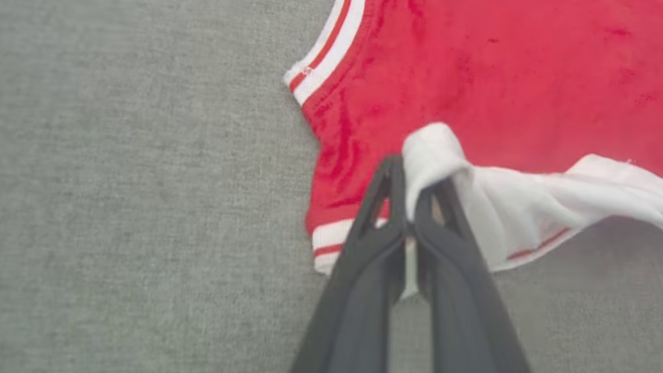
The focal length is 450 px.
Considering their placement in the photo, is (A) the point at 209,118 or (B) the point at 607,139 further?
(B) the point at 607,139

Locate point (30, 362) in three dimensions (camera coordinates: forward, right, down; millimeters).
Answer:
(168, -94, 55)

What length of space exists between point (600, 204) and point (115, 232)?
6.97 inches

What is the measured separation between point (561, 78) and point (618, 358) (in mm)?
153

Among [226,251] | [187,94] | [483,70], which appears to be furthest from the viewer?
[483,70]

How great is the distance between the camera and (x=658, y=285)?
206 mm

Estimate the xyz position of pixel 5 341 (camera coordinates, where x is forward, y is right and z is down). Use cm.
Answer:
(16.9, -10.3, 4.9)

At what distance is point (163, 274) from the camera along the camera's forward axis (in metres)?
0.18

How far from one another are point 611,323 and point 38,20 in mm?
295

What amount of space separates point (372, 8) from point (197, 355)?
18.3 cm

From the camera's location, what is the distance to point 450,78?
0.745ft

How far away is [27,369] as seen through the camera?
0.549 feet

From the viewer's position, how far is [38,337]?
0.17m

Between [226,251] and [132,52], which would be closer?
[226,251]

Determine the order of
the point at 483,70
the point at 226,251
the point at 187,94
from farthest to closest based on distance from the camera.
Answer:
1. the point at 483,70
2. the point at 187,94
3. the point at 226,251

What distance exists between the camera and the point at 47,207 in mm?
185

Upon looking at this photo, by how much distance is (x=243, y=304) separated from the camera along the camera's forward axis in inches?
7.15

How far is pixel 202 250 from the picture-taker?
0.19 m

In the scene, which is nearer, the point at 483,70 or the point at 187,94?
the point at 187,94

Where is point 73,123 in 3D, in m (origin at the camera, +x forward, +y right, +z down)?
(0.198, -0.101, -0.026)

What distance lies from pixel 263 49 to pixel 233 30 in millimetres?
18

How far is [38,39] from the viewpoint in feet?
0.70

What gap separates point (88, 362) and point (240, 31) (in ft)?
0.49
